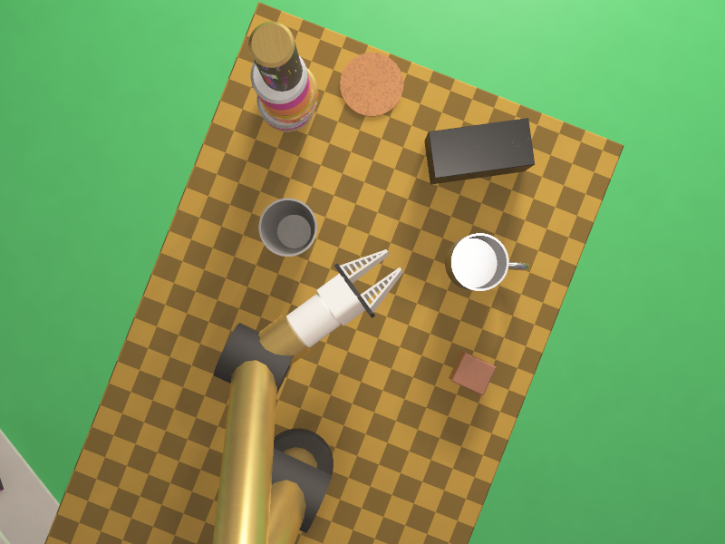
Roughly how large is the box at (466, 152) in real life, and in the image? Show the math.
True size ~ 14.8 cm
Endpoints: (427, 158), (531, 143)
Size in pixels = sqrt((531 - 427)**2 + (158 - 143)**2) = 105 px
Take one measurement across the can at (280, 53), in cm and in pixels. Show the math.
True size ~ 5.0 cm
Endpoints: (256, 66), (295, 46)
Size in pixels = sqrt((295 - 256)**2 + (66 - 46)**2) = 44 px
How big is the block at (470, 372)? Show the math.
True size ~ 5.5 cm
Endpoints: (455, 365), (490, 381)
Size in pixels = sqrt((490 - 455)**2 + (381 - 365)**2) = 38 px
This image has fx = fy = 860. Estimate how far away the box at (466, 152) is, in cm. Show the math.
Depth = focal length * true size / size in pixels = 860 * 14.8 / 105 = 121.2 cm
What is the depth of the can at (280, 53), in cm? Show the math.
Depth = focal length * true size / size in pixels = 860 * 5.0 / 44 = 97.7 cm
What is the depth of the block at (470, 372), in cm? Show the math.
Depth = focal length * true size / size in pixels = 860 * 5.5 / 38 = 124.5 cm
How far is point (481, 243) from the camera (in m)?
1.29
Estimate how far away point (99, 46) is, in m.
1.97
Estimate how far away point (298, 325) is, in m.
1.16
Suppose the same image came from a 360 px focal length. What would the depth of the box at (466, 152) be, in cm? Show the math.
Depth = focal length * true size / size in pixels = 360 * 14.8 / 105 = 50.7 cm
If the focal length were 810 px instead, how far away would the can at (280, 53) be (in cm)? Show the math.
Depth = focal length * true size / size in pixels = 810 * 5.0 / 44 = 92.0 cm
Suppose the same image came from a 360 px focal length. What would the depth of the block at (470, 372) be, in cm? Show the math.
Depth = focal length * true size / size in pixels = 360 * 5.5 / 38 = 52.1 cm
